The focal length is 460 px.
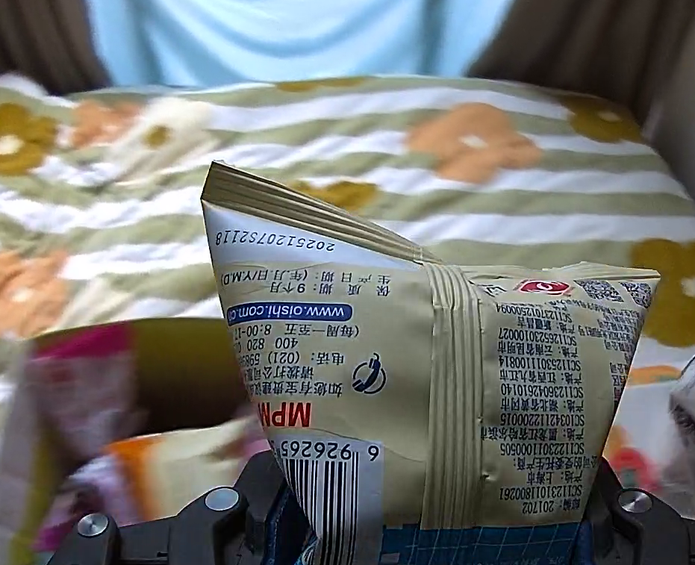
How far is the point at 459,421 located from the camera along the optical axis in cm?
6.9

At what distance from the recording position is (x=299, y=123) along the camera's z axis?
984 millimetres

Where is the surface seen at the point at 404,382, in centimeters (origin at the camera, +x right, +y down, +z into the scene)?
(0.9, 1.6, 7.1)

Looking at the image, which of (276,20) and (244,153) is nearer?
(244,153)

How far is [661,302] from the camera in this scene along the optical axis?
647mm

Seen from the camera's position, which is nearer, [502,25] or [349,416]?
[349,416]

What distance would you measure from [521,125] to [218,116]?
2.290ft

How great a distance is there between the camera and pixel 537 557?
0.215 ft

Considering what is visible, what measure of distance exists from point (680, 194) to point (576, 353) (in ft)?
3.370

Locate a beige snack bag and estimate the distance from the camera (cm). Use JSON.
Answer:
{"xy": [422, 392], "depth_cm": 7.1}

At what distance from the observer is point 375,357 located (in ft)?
0.238

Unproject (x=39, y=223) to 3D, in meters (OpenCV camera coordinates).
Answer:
(-0.676, -0.129, 0.830)

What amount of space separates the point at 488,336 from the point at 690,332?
75.6 cm

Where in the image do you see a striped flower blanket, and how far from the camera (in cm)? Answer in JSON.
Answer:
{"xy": [355, 154], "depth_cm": 91.4}

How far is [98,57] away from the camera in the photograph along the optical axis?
1.164m

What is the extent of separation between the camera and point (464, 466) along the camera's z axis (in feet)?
0.221

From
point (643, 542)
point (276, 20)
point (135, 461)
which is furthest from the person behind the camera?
point (276, 20)

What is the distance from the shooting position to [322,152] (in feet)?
3.042

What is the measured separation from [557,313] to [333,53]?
1.419m
